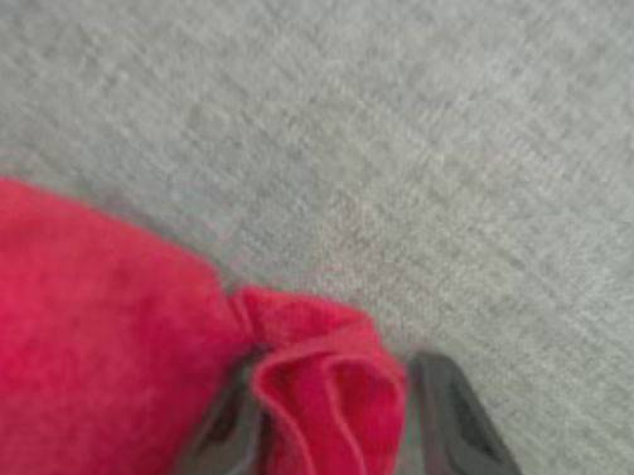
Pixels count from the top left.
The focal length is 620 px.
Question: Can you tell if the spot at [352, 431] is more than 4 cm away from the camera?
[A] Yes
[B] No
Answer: A

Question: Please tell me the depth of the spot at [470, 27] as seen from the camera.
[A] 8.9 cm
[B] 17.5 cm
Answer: A

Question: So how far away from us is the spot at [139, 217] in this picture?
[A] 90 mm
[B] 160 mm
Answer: A

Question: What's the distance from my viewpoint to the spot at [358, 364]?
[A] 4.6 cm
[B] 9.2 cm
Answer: B

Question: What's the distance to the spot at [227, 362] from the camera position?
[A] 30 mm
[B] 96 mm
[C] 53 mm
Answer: B

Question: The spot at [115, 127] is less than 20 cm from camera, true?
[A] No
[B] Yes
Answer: B

